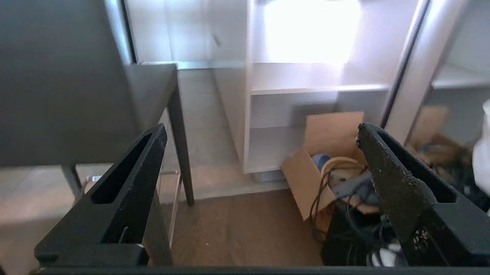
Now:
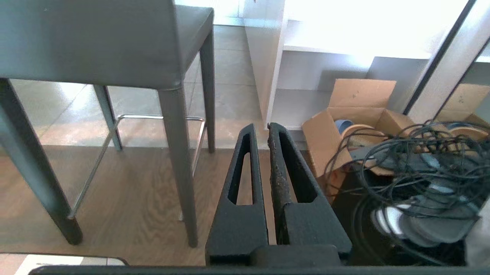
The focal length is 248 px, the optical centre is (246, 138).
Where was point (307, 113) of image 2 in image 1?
[284, 150]
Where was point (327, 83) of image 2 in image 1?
[299, 118]
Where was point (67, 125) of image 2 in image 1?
[26, 195]
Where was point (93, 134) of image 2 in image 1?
[57, 201]
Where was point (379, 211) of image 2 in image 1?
[373, 255]
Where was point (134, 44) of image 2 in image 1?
[86, 122]
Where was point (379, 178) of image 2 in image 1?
[366, 217]
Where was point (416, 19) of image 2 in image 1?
[371, 54]
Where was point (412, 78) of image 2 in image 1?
[377, 107]
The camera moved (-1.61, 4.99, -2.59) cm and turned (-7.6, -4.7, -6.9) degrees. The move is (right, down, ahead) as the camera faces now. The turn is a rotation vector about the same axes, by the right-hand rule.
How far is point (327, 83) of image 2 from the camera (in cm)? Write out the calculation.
In image 1: (299, 118)
Lens distortion: small
Corrected for the turn = (299, 118) rotated by (7.6, 4.7, 6.9) degrees = (326, 92)
Disparity in y = 92 − 83 = 9 px, too small to triangulate
Depth ≈ 127.6 cm
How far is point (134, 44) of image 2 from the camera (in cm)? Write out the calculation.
In image 1: (86, 122)
Lens distortion: small
Corrected for the turn = (86, 122) rotated by (7.6, 4.7, 6.9) degrees = (115, 73)
Disparity in y = 73 − 44 = 29 px
Pixels from centre = 73 − 138 = -65 px
Depth = (focal length × move down − pixels from centre × move ahead) ÷ disparity = (248 × 4.99 − (-65) × (-2.59)) ÷ 29 = (1237.52 − 168.35) ÷ 29 = 1069.17 ÷ 29 = 36.9 cm
